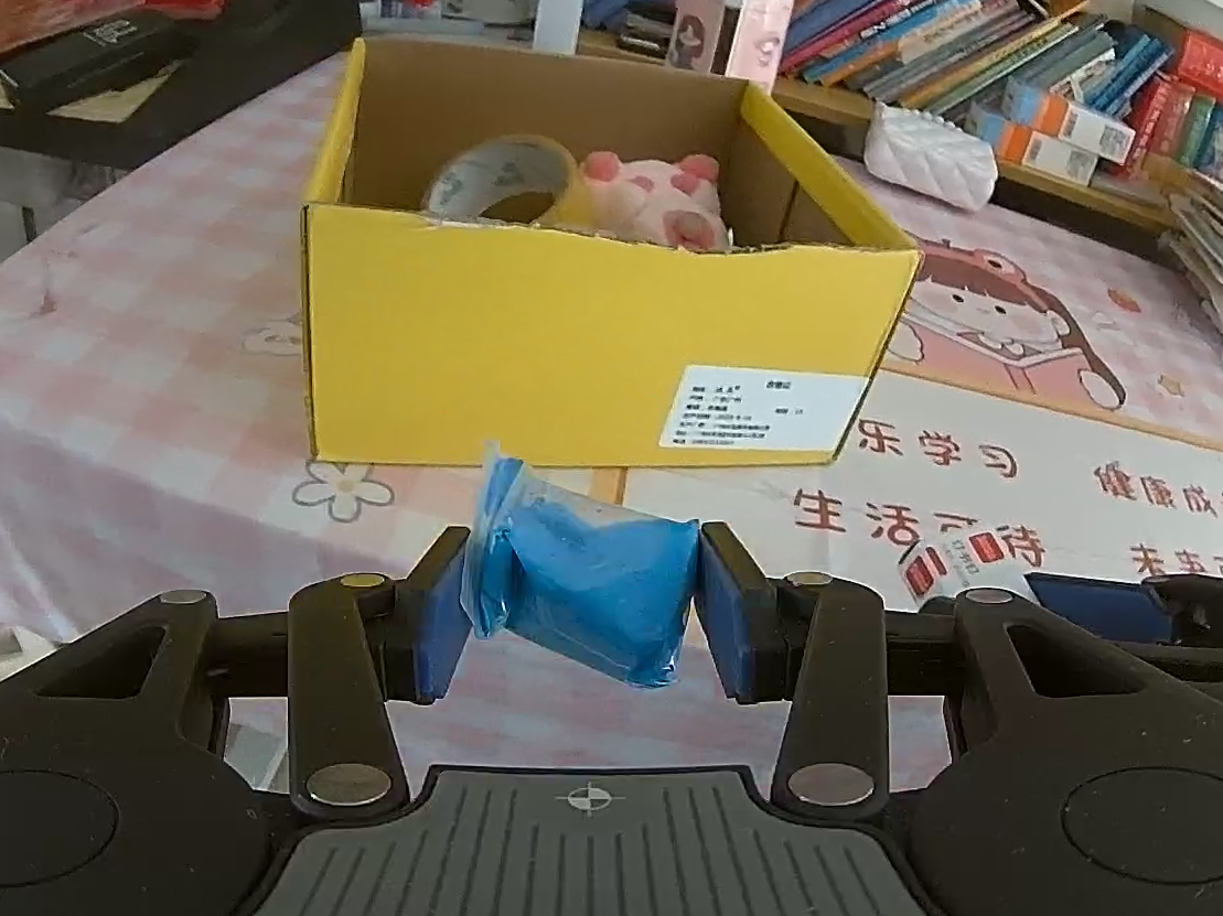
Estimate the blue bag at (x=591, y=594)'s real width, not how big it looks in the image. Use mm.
Looks like 27 mm.
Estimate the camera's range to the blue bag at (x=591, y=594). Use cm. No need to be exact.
It's 13 cm away.
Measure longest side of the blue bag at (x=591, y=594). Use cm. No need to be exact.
About 4 cm.
